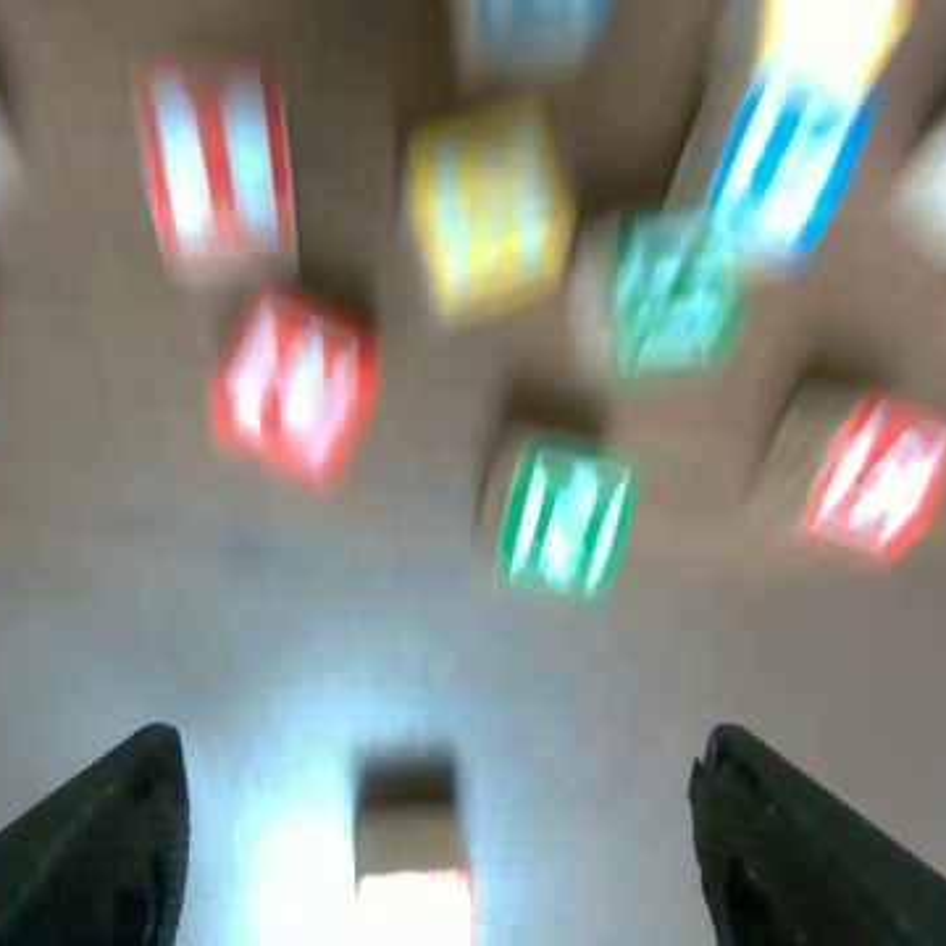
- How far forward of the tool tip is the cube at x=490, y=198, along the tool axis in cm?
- The remaining forward travel before the fingers are even with the cube at x=490, y=198 is 11 centimeters.
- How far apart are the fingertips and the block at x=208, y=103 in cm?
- The Euclidean distance from the gripper fingertips to the block at x=208, y=103 is 14 centimeters.
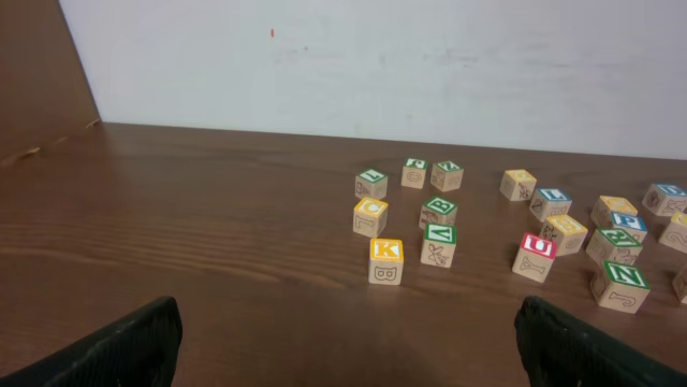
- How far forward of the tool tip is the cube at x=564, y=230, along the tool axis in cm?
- The remaining forward travel before the fingers are even with the cube at x=564, y=230 is 23 centimeters.
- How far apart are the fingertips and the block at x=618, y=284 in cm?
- The Euclidean distance from the gripper fingertips to the block at x=618, y=284 is 31 centimeters.
